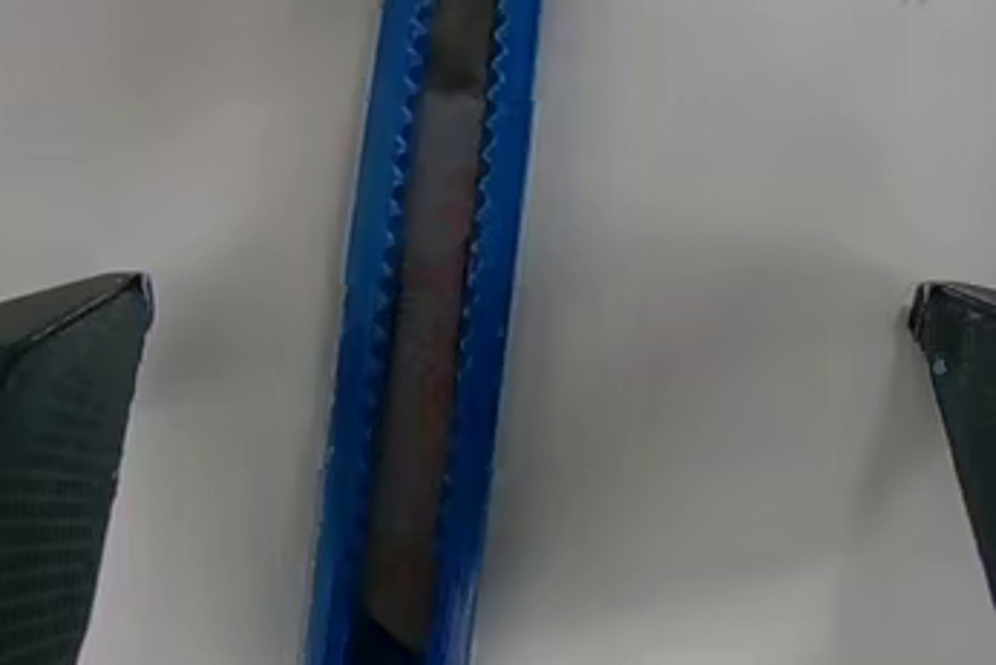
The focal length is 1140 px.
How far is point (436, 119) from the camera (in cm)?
10.5
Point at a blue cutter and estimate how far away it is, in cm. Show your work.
Location: (433, 254)
Opposite edges: (356, 198), (519, 218)
Span in pixels = √((519 - 356)² + (218 - 198)²) = 164 px
Physical span ≈ 1.5 cm
Distance from the camera = focal length · physical span / span in pixels = 1140 · 1.5 / 164 = 10.4 cm
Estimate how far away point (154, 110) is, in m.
0.106
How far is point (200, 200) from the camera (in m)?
0.104
